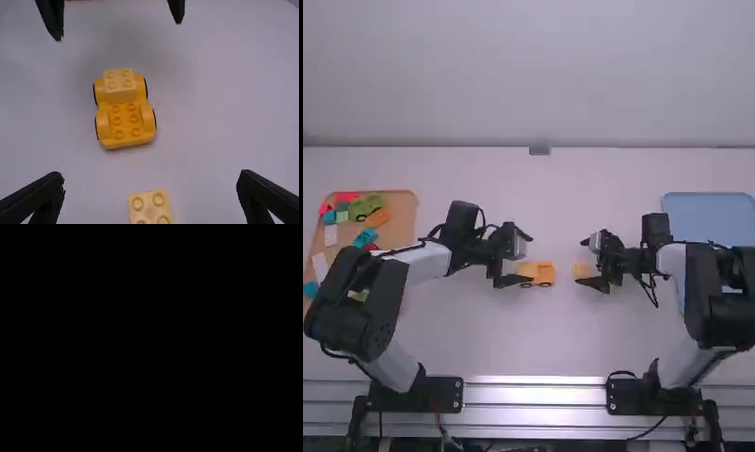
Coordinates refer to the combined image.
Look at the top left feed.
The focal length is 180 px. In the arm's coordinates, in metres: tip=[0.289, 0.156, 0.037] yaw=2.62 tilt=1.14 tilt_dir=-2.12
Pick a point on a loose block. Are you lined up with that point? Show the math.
Loose block: at (150, 207)
Spot straight below the gripper: (148, 206)
Gap right in the image ≈ 0.001 m
Gap up in the image ≈ 0.000 m
Image right, in the arm's axes = (cos(yaw), sin(yaw)) = (cos(2.62), sin(2.62)) = (-0.867, 0.498)
Image up, in the arm's axes = (-sin(yaw), cos(yaw)) = (-0.498, -0.867)
Move = gap right · image right + gap up · image up = 0.001 · (-0.867, 0.498) + 0.000 · (-0.498, -0.867) = (-0.001, 0.000) m
Goal = tip + move = (0.289, 0.156) + (-0.001, 0.000) = (0.288, 0.156) m
Length of the move = √((-0.001)² + 0.000²) = 0.001 m
Lined up (within 0.02 m)? 0.001 < 0.02, so yes
